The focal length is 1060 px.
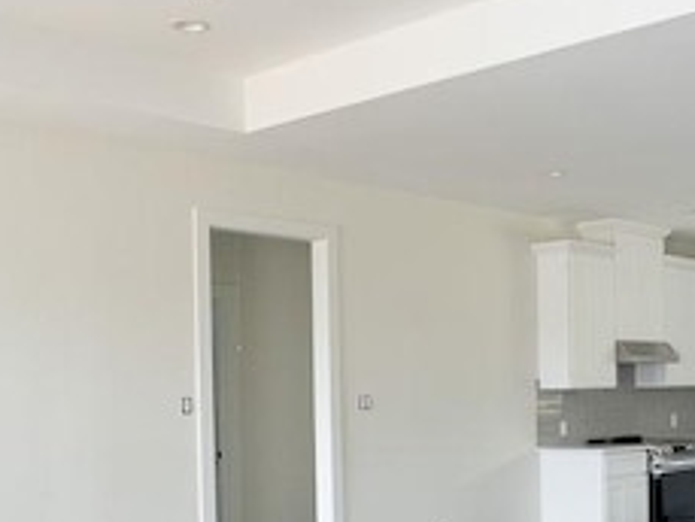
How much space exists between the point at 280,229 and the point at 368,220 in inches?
28.1

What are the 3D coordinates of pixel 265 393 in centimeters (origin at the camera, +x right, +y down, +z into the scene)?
(-57, 98, 789)

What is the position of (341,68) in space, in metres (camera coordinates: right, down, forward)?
(0.00, -0.89, 5.26)

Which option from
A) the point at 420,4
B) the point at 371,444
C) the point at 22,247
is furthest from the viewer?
the point at 371,444

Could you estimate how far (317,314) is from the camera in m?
6.76

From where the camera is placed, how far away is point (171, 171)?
6158mm

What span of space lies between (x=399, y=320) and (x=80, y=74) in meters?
2.71

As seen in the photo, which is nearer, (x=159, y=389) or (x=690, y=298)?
(x=159, y=389)

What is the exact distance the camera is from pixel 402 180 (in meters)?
6.88

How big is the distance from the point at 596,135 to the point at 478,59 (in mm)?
1310

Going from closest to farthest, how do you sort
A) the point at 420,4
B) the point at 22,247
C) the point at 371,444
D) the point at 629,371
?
the point at 420,4, the point at 22,247, the point at 371,444, the point at 629,371

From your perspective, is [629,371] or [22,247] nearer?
[22,247]

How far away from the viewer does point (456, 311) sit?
24.6ft

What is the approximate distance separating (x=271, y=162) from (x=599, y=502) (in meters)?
3.32

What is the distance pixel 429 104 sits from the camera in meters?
5.13

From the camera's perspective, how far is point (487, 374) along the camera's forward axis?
7.59 m

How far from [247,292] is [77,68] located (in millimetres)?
2938

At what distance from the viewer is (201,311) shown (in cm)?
612

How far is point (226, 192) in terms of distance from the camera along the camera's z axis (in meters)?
6.37

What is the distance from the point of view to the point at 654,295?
8.50 m

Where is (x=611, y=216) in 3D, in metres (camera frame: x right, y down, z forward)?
(2.05, -0.35, 8.15)

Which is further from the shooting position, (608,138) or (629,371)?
(629,371)

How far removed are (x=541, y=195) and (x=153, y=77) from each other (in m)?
2.94
